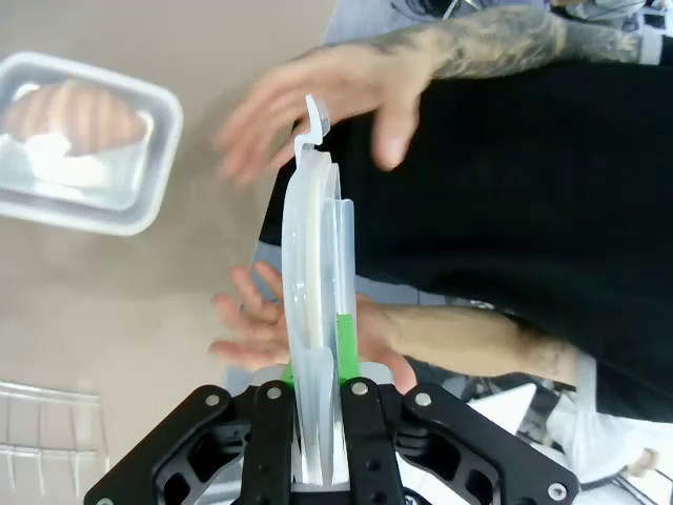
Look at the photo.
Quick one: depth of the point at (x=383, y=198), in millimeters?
Approximately 464 millimeters.

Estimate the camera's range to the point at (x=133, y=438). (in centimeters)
The camera is 38.5 centimeters from the point at (x=133, y=438).

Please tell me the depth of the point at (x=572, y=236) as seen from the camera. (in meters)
It's about 0.306 meters away.

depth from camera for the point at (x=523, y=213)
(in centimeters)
33.8 centimeters from the camera.

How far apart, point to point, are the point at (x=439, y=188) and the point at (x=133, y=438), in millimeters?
Best guess: 467 millimeters.

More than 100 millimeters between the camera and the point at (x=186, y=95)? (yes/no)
Yes

